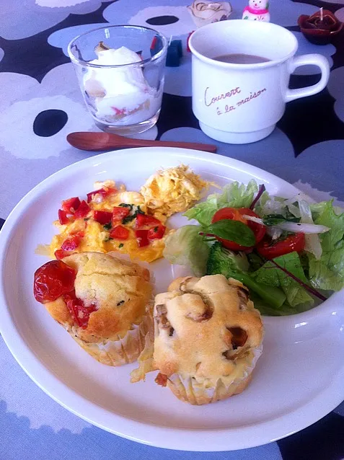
Which is closer: the muffin with mushroom seen at (204, 339), the wooden spoon seen at (125, 143)?
Of the two, the muffin with mushroom seen at (204, 339) and the wooden spoon seen at (125, 143), the one nearest the camera is the muffin with mushroom.
What would you say the width of the glass cup seen at (121, 81) is, in inches?
In reality, the glass cup seen at (121, 81) is 2.8 in wide.
Give an estimate of the distance between the muffin with mushroom seen at (204, 339) and the paper muffin liner seen at (215, 391). Give it in inches.
As the crow flies, the muffin with mushroom seen at (204, 339) to the paper muffin liner seen at (215, 391) is 1.3 in.
Quick one: depth of the glass cup seen at (121, 81), in inches?
The distance from the camera to the glass cup seen at (121, 81) is 20.3 in.
What's the physical length of the wooden spoon seen at (125, 143), in inches?
In real life, the wooden spoon seen at (125, 143) is about 4.8 in long.
